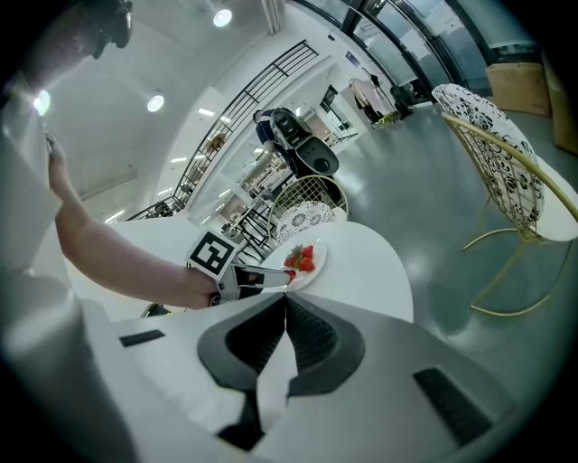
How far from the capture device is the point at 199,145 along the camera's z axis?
4.150 m

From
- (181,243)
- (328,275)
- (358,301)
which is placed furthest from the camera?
(181,243)

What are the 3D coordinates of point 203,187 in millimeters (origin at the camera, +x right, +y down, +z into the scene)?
(-3258, -1597, 4640)

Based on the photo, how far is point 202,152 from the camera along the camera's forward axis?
432.5 cm

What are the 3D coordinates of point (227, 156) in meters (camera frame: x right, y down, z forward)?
(-2.114, -2.494, 4.159)

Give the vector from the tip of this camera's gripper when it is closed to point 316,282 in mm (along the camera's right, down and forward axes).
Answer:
(66, 58, 164)

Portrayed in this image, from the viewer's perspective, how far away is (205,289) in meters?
0.209

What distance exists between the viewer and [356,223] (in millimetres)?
300

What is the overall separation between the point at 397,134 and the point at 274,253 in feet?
10.961

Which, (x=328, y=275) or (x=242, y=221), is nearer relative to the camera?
(x=328, y=275)

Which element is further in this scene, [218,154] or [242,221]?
[218,154]

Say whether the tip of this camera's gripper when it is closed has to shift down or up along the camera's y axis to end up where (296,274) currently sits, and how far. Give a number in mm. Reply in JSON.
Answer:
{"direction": "down", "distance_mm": 56}

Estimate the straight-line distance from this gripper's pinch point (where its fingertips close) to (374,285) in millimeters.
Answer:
158

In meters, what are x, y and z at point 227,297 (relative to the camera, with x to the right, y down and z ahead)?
(-0.111, 0.124, 0.219)

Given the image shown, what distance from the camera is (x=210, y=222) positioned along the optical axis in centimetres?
513.7

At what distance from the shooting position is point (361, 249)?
0.796 feet

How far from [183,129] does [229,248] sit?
6026mm

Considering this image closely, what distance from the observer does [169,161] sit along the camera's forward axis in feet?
12.923

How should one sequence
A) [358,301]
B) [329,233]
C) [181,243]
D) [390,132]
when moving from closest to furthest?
1. [358,301]
2. [329,233]
3. [390,132]
4. [181,243]

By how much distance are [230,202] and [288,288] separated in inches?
205.47

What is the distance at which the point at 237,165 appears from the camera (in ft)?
14.810

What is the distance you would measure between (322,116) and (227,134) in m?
4.085

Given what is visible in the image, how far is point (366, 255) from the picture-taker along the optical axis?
0.226 m

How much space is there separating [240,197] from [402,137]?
4848 mm

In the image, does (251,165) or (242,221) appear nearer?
(242,221)

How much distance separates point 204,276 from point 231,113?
219.06 inches

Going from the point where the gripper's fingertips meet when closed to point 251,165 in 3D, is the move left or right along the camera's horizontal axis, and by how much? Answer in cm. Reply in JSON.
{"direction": "left", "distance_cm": 132.2}
